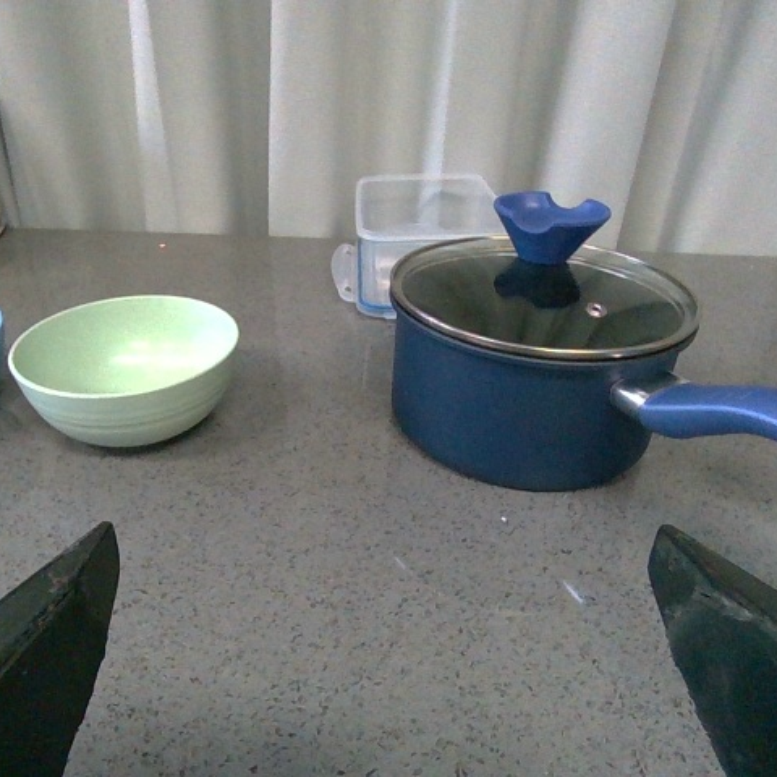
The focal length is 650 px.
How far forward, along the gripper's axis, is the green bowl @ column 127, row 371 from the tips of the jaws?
The green bowl @ column 127, row 371 is 31.5 cm ahead.
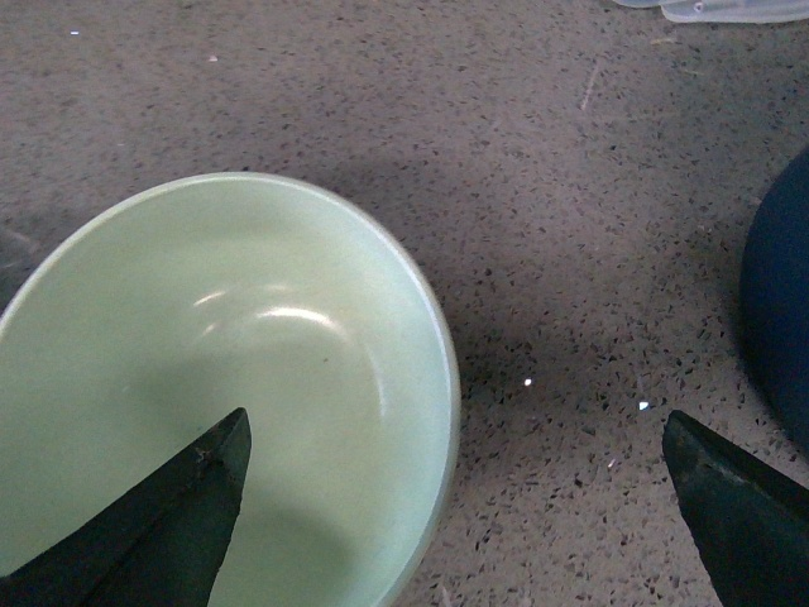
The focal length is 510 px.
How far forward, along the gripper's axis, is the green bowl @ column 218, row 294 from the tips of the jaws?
The green bowl @ column 218, row 294 is 7.6 cm ahead.
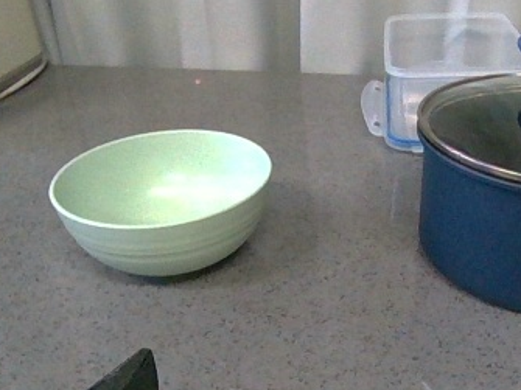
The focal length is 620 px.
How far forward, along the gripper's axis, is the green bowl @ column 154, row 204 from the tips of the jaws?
The green bowl @ column 154, row 204 is 31.2 cm ahead.
